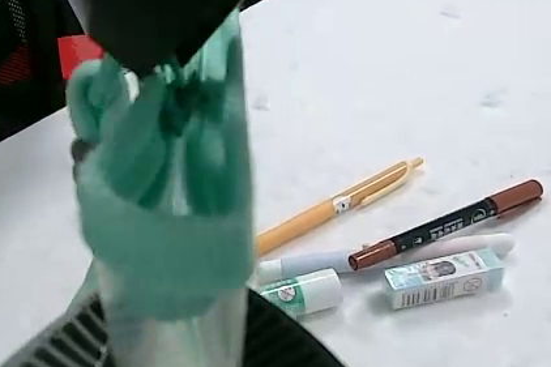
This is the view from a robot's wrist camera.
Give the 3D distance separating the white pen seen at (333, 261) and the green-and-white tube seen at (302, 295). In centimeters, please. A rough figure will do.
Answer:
Around 3 cm
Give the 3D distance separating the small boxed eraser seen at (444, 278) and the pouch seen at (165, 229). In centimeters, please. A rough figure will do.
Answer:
Around 24 cm
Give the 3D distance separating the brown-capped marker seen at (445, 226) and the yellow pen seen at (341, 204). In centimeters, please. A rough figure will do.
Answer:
Around 6 cm
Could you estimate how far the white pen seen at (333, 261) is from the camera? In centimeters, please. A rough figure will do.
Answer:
Around 32 cm
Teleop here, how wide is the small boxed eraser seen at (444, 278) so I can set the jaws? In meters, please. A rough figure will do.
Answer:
Around 0.02 m
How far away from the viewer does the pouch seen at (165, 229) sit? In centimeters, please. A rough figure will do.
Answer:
Around 10 cm
